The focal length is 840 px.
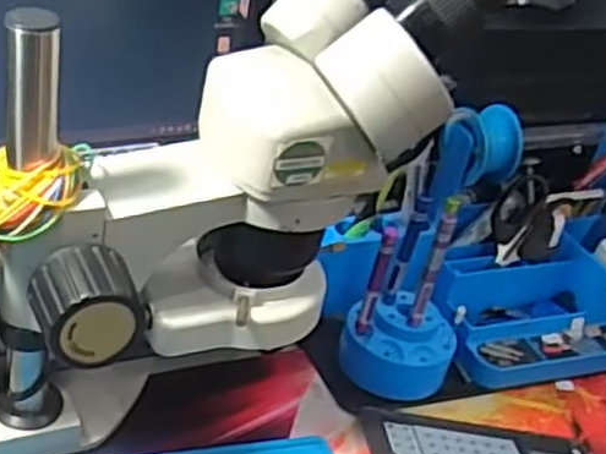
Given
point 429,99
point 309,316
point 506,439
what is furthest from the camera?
point 506,439

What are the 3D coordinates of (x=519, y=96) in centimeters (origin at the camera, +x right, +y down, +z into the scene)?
(15.4, -9.4, 68.1)

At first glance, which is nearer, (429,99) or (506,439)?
(429,99)

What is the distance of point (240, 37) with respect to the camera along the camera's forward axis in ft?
1.830

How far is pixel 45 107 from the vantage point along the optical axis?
1.247 feet

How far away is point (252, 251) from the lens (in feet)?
1.583

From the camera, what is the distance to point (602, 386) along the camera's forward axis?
0.666 m

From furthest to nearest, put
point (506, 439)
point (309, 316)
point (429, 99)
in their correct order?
point (506, 439) → point (309, 316) → point (429, 99)

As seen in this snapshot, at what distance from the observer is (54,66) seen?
371 millimetres

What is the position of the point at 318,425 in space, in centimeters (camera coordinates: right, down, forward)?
(1.0, 13.4, 57.0)

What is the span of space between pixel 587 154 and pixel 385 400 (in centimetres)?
26.0

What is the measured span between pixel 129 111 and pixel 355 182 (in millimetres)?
177

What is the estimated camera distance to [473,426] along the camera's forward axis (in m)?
0.596

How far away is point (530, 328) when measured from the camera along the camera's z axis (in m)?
0.666

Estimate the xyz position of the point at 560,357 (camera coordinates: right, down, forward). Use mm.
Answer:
(181, 97, 648)

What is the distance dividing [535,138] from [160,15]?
1.018 ft

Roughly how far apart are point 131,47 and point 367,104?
0.609 feet

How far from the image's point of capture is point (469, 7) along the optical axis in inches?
16.46

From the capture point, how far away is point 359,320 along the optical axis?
59.1 centimetres

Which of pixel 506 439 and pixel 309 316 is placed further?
pixel 506 439

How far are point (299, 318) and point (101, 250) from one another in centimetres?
13.6

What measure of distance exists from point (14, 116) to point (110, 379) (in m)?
0.219
